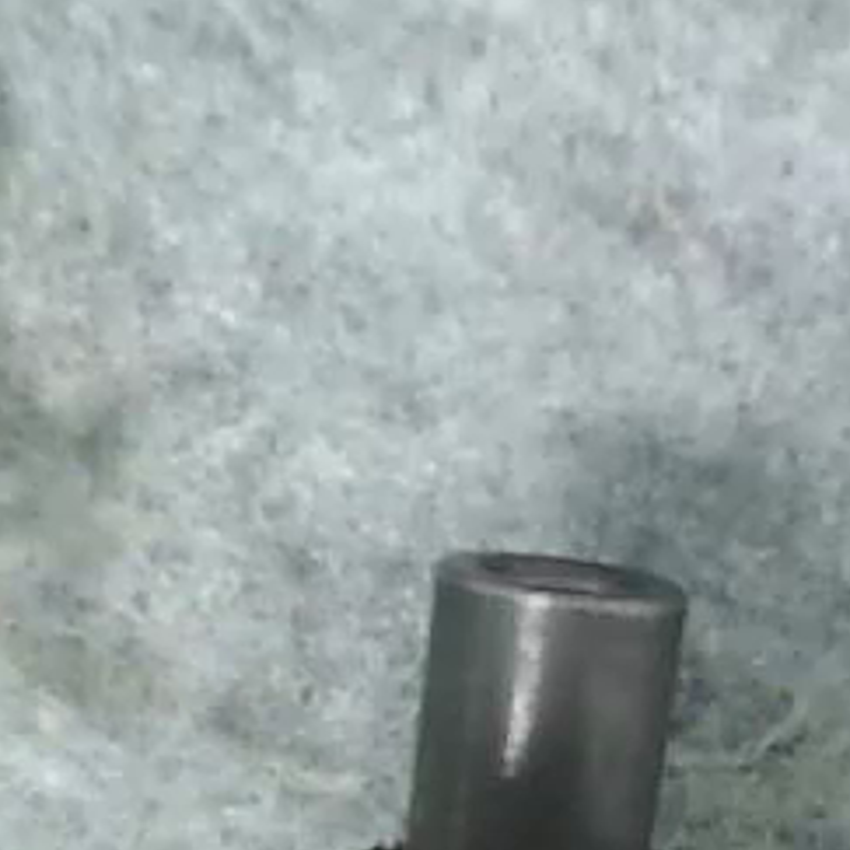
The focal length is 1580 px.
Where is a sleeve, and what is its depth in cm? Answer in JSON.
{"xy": [536, 753], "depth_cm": 11.3}
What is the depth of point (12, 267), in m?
0.123
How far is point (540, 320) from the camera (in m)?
0.125
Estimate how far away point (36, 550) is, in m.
0.127
